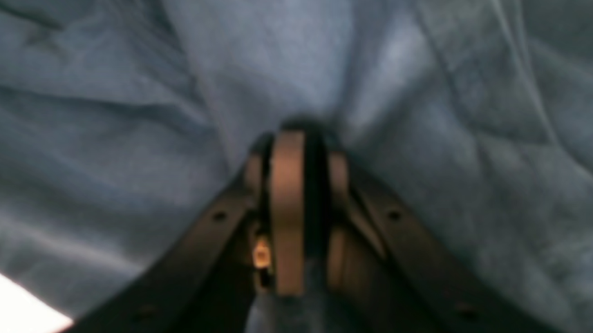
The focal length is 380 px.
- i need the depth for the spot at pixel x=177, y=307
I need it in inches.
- 2.3 inches
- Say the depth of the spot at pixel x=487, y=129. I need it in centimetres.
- 11.1 centimetres
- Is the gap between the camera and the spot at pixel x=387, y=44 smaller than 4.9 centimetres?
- No
